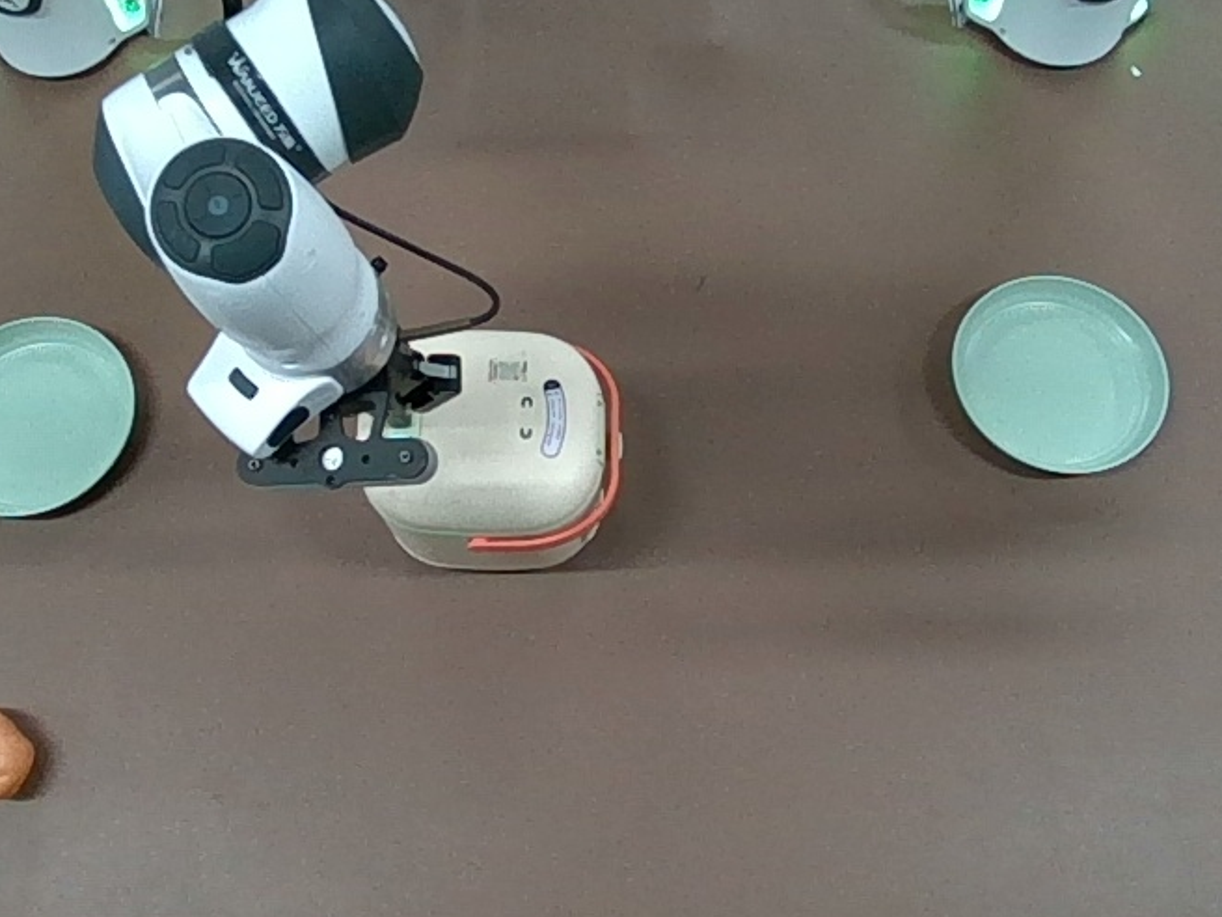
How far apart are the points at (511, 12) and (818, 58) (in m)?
0.327
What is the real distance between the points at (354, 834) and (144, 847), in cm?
17.6
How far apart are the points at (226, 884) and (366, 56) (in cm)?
69.6
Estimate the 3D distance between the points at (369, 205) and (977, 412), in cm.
62.1
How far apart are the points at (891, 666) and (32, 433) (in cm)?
81.0
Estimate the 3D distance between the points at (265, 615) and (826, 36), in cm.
82.3
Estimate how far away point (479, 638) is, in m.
1.079
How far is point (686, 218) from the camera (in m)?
1.224
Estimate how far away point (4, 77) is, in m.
1.299
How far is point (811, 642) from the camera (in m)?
1.068
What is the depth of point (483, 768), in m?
1.035
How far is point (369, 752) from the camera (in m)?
1.046
